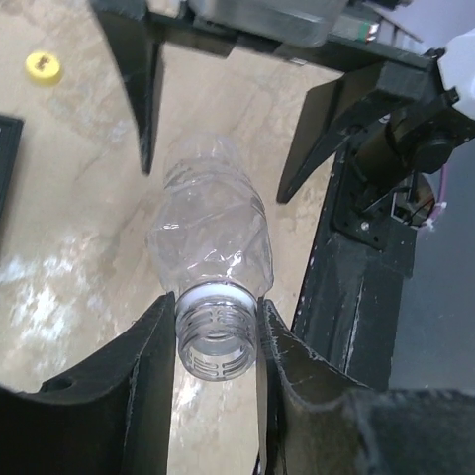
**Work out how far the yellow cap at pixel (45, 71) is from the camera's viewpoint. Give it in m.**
0.354

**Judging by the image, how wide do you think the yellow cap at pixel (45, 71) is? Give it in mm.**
29

